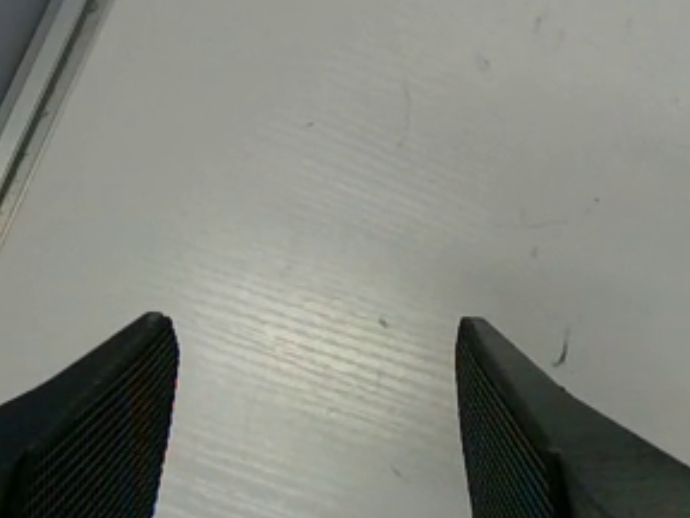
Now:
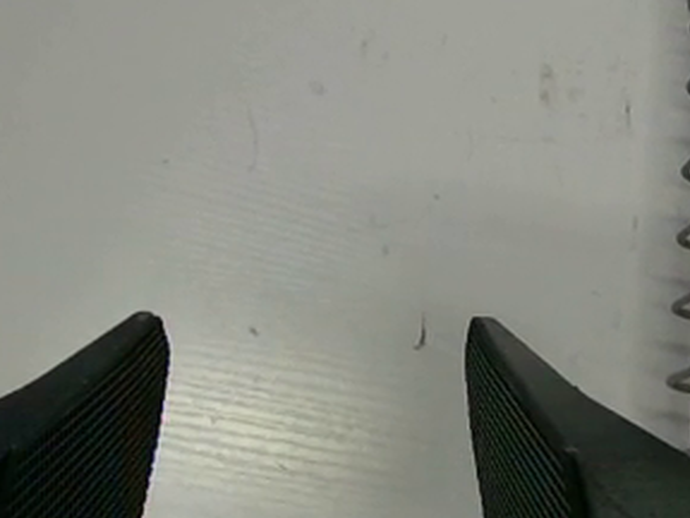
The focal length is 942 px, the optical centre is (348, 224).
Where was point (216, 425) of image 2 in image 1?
[333, 418]
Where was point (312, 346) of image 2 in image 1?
[443, 347]
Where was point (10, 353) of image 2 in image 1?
[128, 310]
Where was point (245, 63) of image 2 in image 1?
[406, 27]
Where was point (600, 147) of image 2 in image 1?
out of view
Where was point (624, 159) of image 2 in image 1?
out of view
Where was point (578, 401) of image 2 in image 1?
on the gripper
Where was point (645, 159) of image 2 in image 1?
out of view
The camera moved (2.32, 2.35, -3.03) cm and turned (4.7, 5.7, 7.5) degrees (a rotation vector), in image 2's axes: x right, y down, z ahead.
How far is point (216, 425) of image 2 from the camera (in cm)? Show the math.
In image 1: (333, 418)
Lens distortion: small
Corrected for the turn = (333, 418) rotated by (-4.7, -5.7, -7.5) degrees = (269, 508)
Disparity in y = 508 - 425 = 83 px
Pixels from centre = 508 - 224 = 284 px
Depth = (focal length × move down - pixels from centre × move ahead) / disparity = (942 × 2.35 - 284 × (-3.03)) / 83 = (2213.7 - (-860.52)) / 83 = 3074.22 / 83 = 37.0 cm
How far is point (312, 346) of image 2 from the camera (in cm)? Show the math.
In image 1: (443, 347)
Lens distortion: small
Corrected for the turn = (443, 347) rotated by (-4.7, -5.7, -7.5) degrees = (370, 418)
Disparity in y = 418 - 346 = 72 px
Pixels from centre = 418 - 224 = 194 px
Depth = (focal length × move down - pixels from centre × move ahead) / disparity = (942 × 2.35 - 194 × (-3.03)) / 72 = (2213.7 - (-587.82)) / 72 = 2801.52 / 72 = 38.9 cm
